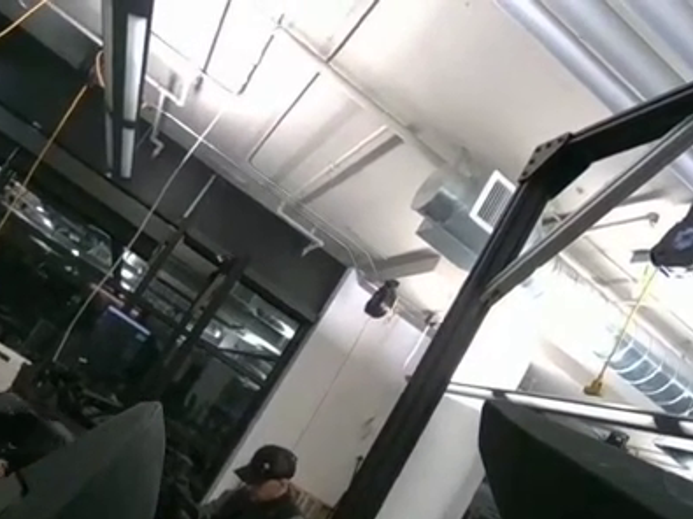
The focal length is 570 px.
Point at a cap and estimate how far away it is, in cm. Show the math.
Pixel: (272, 463)
Edges: (237, 468), (295, 459)
Apparent size = sqrt((295 - 237)**2 + (468 - 459)**2) = 59 px
Real size ~ 27.4 cm
Depth = focal length * real size / apparent size = 570 * 27.4 / 59 = 264.7 cm
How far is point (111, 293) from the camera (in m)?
4.59
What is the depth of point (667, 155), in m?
0.58
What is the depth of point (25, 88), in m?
4.56
